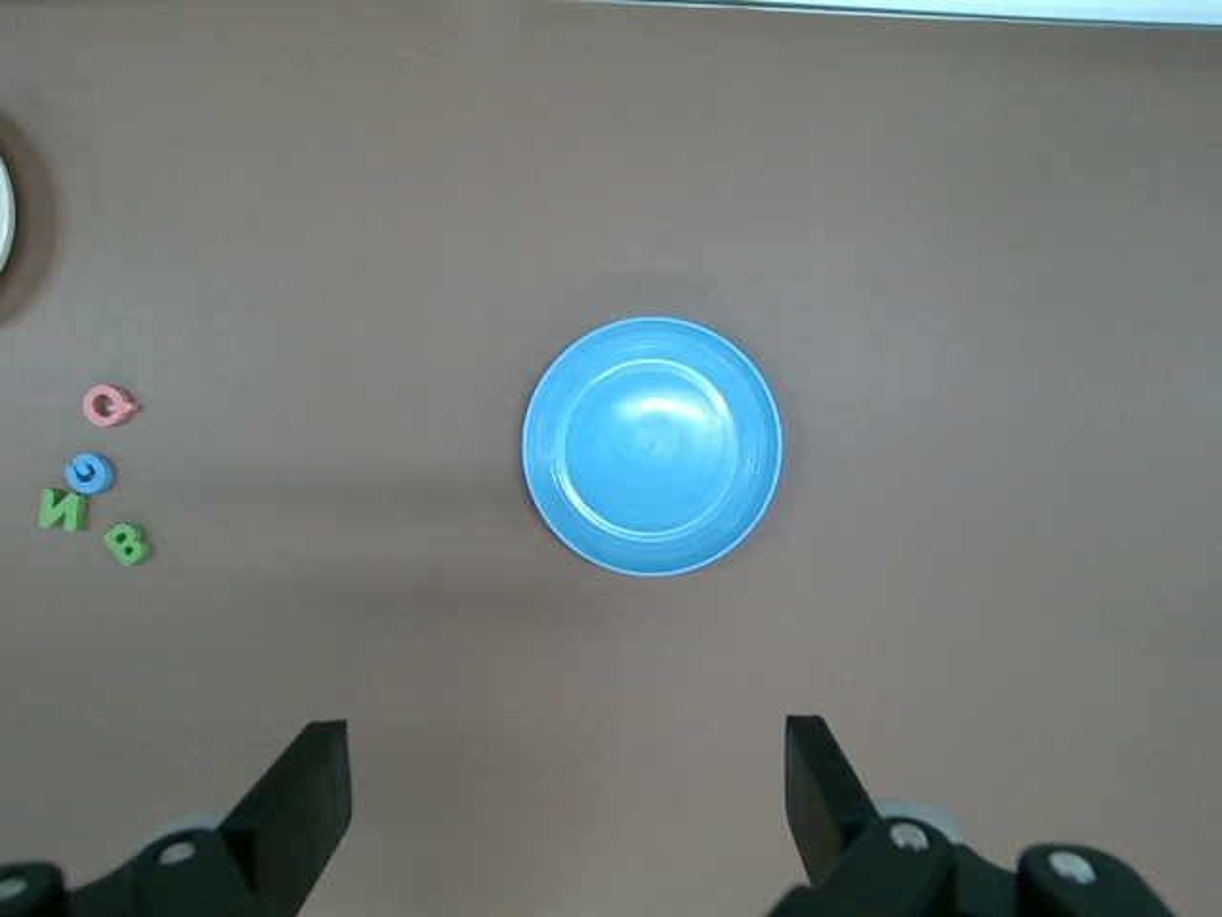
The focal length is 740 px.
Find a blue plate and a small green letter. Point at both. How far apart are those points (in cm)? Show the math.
Blue plate: pixel (652, 434), depth ≈ 57.9 cm
Small green letter: pixel (62, 507), depth ≈ 58.9 cm
Gap across the image ≈ 47.8 cm
Depth gap = 58.9 - 57.9 = 1.0 cm
Straight-line distance = sqrt(gap across the image^2 + depth gap^2) = sqrt(47.8^2 + 1.0^2) = 47.8 cm
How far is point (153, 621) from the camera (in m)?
0.599
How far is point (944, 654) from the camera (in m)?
0.589
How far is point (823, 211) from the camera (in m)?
0.572
